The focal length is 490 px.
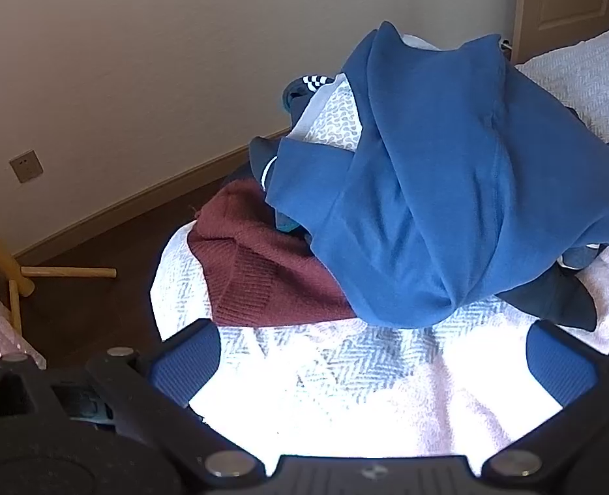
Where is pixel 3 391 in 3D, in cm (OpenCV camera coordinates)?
(-6.4, 3.1, 8.4)

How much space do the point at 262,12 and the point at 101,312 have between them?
101.7 cm

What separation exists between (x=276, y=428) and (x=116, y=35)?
1.195 m

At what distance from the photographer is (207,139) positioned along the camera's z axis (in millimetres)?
1568

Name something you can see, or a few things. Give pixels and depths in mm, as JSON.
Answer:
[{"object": "maroon knit", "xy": [259, 267], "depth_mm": 555}, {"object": "blue sweatshirt", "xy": [448, 188], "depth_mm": 428}]

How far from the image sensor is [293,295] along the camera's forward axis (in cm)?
52.9

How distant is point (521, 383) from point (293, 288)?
0.267 meters

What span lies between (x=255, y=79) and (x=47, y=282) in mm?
936

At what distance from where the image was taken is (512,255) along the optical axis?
0.414 metres

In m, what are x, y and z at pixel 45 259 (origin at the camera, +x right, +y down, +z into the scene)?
(-0.902, 0.056, 1.510)

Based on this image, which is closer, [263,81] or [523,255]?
[523,255]

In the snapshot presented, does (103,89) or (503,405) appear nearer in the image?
(503,405)

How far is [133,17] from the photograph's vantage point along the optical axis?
47.72 inches

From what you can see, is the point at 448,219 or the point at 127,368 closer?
the point at 127,368

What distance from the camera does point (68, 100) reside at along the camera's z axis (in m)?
1.269

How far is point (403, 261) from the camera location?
46.2cm

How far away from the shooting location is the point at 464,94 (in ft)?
1.522

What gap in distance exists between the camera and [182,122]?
149.0 cm
